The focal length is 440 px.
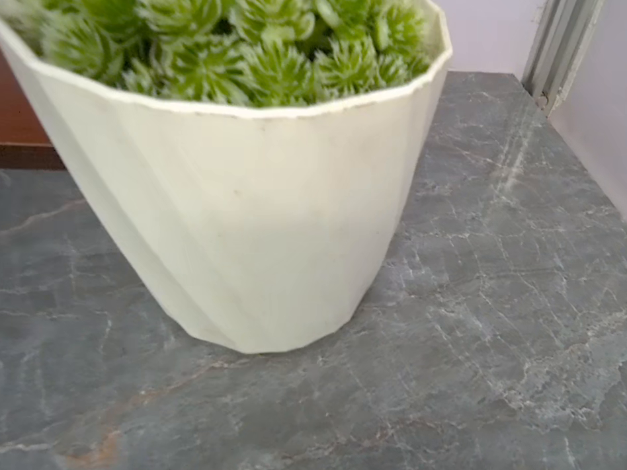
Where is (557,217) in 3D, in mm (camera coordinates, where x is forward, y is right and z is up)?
(285, 169, 11)

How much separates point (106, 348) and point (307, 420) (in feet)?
0.307

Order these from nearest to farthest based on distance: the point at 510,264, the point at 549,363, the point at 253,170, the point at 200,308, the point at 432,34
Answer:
the point at 253,170, the point at 432,34, the point at 200,308, the point at 549,363, the point at 510,264

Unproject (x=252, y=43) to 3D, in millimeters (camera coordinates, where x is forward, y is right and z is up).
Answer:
(126, -14, 45)

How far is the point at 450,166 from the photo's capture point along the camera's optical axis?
0.322 m

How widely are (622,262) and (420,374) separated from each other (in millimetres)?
164

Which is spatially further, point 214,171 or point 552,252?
point 552,252

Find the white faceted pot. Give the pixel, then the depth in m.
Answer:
[238, 201], 0.127 m

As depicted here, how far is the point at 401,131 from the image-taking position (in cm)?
13.0

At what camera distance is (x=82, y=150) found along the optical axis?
0.431 feet

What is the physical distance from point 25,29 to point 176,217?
0.058 metres

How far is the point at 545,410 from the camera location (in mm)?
185

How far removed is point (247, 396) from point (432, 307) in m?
0.101

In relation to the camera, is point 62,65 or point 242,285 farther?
point 242,285

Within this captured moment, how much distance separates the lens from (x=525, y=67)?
0.487 metres

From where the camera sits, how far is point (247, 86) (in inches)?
4.92

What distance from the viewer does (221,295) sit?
16.6 cm

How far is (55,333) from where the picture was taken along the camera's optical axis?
0.705 feet
